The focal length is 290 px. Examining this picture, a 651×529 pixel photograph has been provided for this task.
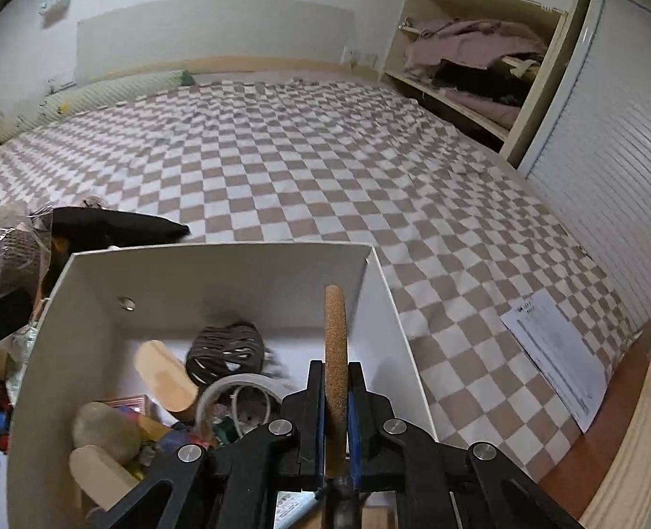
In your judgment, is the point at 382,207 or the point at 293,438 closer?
the point at 293,438

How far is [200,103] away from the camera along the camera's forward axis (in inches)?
29.37

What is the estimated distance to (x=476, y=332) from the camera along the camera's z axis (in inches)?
12.48

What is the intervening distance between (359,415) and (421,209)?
1.549 feet

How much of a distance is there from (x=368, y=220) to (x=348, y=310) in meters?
0.215

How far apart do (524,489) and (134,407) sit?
0.270 meters

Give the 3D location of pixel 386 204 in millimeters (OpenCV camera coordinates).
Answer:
(104, -106, 493)

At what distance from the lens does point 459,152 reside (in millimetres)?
758

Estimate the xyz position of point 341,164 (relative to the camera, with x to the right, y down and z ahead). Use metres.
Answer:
(0.032, -0.204, 0.571)

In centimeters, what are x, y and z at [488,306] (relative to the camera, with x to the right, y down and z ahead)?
(22.2, 5.3, 34.9)

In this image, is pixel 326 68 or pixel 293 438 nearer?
pixel 293 438

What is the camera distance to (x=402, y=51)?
110.4cm

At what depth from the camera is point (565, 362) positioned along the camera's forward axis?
0.291m

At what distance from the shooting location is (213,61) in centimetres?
93.4

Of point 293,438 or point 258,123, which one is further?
point 258,123

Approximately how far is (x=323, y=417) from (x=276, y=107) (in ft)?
2.872

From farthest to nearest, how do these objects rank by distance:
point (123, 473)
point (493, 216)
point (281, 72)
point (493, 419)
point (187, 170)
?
point (281, 72) → point (493, 216) → point (187, 170) → point (493, 419) → point (123, 473)

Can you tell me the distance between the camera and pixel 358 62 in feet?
3.792

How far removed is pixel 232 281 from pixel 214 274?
0.66 inches

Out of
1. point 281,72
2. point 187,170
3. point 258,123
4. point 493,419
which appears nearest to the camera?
point 493,419

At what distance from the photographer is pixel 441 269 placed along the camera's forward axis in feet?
1.288

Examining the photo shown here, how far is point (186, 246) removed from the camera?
20.6 cm

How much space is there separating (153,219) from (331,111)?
64.2 cm
